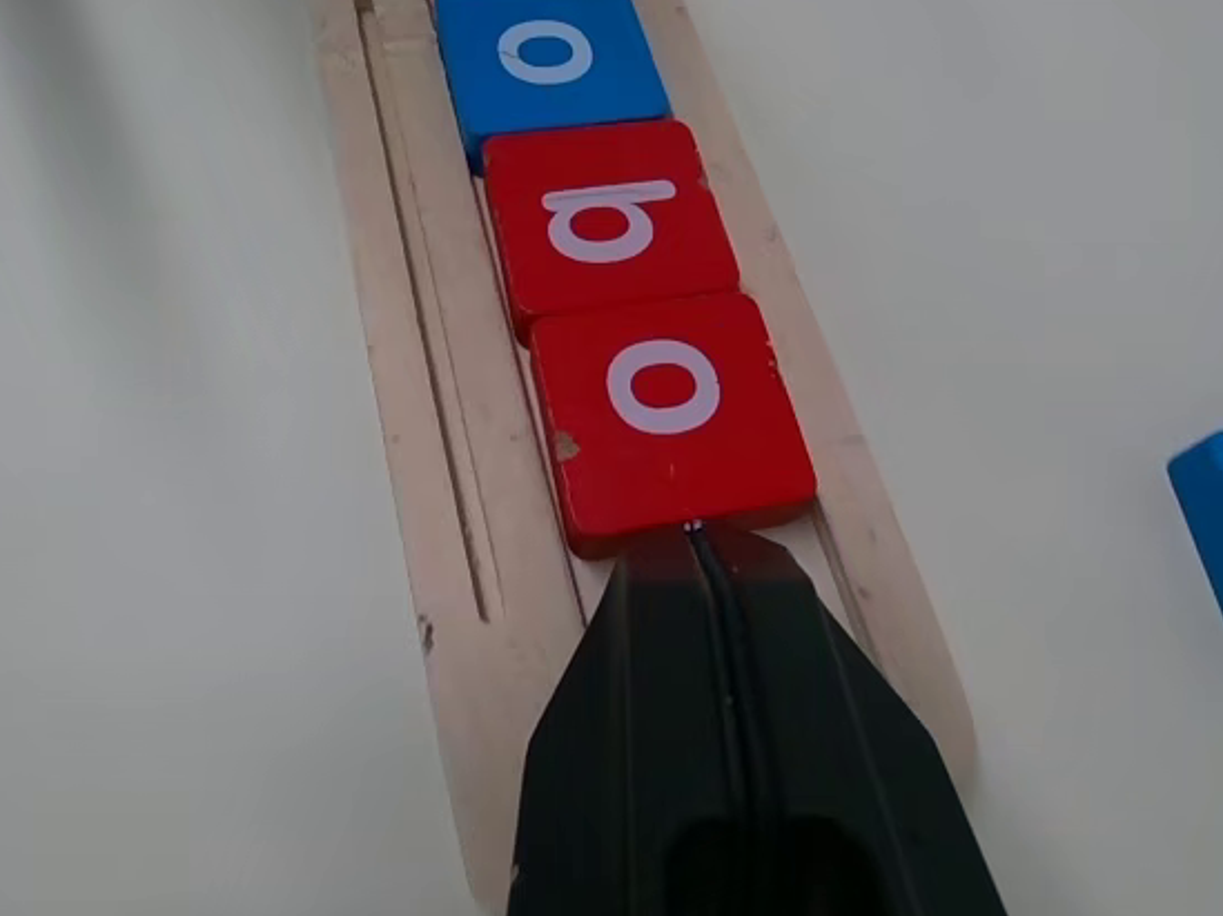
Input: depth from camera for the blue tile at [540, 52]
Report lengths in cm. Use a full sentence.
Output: The distance between the lens and the blue tile at [540, 52] is 12.8 centimeters.
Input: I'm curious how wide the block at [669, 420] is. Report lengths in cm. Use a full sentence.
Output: The real-world width of the block at [669, 420] is close to 3.0 centimeters.
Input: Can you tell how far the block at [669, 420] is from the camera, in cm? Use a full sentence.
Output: Measured from the camera, the block at [669, 420] is 10.3 centimeters away.
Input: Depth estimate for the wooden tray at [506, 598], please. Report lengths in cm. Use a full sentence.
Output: In camera coordinates, the wooden tray at [506, 598] has a depth of 10.1 centimeters.
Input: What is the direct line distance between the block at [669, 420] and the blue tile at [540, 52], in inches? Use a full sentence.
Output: A string stretched from the block at [669, 420] to the blue tile at [540, 52] would measure 2.5 inches.
